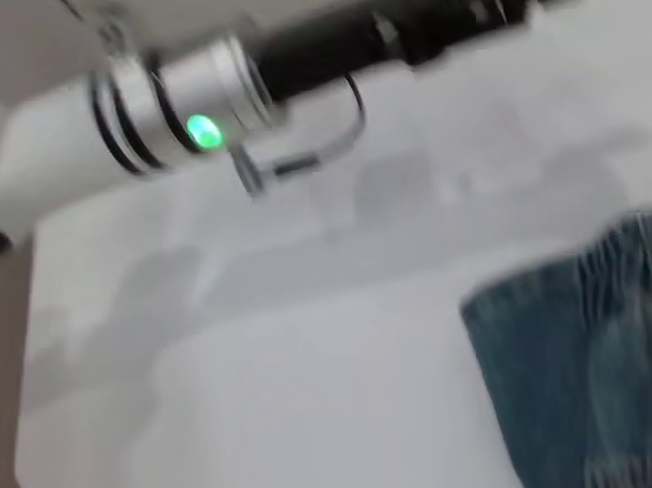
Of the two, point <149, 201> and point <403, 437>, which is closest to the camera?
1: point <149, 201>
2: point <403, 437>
2

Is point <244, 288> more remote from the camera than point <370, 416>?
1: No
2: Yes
2

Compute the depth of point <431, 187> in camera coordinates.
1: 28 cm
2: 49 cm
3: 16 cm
2

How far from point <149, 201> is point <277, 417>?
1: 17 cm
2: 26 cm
2

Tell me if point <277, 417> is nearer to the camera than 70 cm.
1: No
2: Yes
2

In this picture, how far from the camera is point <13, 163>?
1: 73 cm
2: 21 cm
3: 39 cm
3

